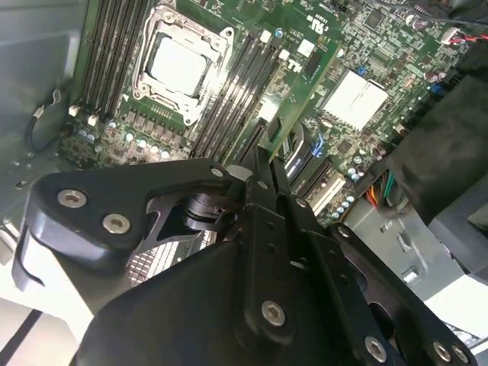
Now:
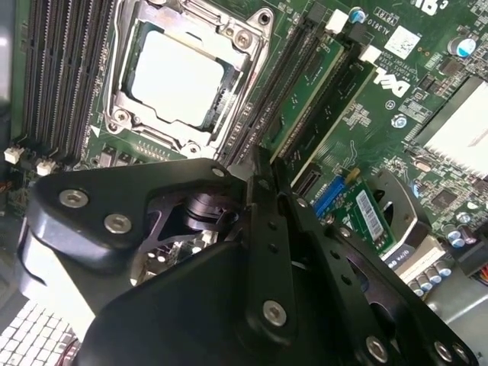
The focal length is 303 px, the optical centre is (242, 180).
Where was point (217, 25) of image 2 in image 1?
[202, 35]
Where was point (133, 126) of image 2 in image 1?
[150, 94]
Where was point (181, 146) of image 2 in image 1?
[179, 108]
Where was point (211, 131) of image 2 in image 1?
[198, 98]
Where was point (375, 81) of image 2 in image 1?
[294, 70]
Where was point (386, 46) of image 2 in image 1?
[298, 50]
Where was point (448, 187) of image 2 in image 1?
[346, 139]
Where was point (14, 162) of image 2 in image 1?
[74, 115]
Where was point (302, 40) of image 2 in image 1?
[250, 45]
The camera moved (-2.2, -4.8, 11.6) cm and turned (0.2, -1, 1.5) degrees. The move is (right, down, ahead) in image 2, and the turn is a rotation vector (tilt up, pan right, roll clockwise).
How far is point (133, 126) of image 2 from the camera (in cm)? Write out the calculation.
Match in image 1: (150, 94)
Lens distortion: small
With the camera's turn undone = (150, 94) rotated by (-0.2, 1, -1.5) degrees = (154, 98)
Disparity in y = 98 - 126 = -28 px
Pixels from centre = 98 - 180 = -82 px
Depth = (focal length × move down - pixels from centre × move ahead) / disparity = (303 × (-4.8) - (-82) × 11.6) / (-28) = (-1454.4 - (-951.2)) / (-28) = -503.2 / (-28) = 18.0 cm
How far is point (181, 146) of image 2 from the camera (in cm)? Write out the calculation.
Match in image 1: (179, 108)
Lens distortion: small
With the camera's turn undone = (179, 108) rotated by (-0.2, 1, -1.5) degrees = (183, 111)
Disparity in y = 111 - 146 = -35 px
Pixels from centre = 111 - 180 = -69 px
Depth = (focal length × move down - pixels from centre × move ahead) / disparity = (303 × (-4.8) - (-69) × 11.6) / (-35) = (-1454.4 - (-800.4)) / (-35) = -654 / (-35) = 18.7 cm
